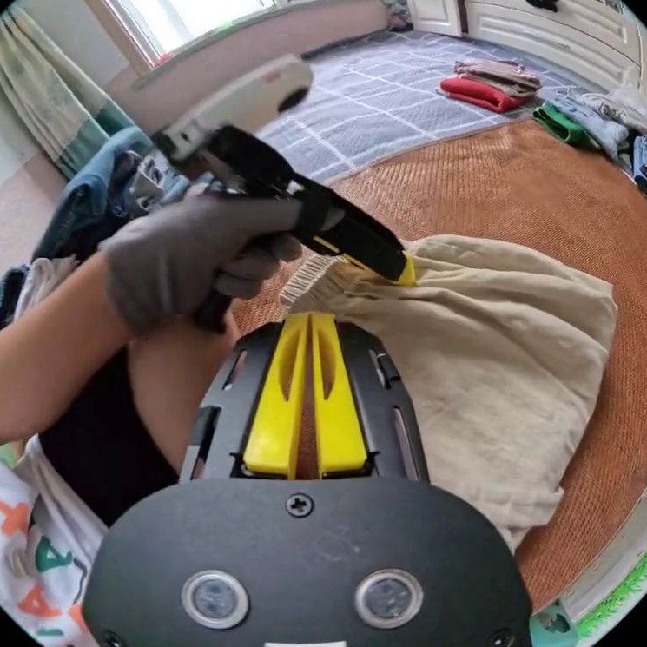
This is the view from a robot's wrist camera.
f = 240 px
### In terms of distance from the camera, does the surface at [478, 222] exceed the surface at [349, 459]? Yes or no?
Yes

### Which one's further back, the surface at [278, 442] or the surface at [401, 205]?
The surface at [401, 205]

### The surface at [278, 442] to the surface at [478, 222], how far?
350 millimetres

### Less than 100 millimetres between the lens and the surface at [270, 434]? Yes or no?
Yes

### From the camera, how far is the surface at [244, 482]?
48 millimetres

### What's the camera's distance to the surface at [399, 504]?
45 millimetres

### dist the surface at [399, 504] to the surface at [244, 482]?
36 millimetres

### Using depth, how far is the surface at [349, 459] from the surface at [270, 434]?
24 millimetres

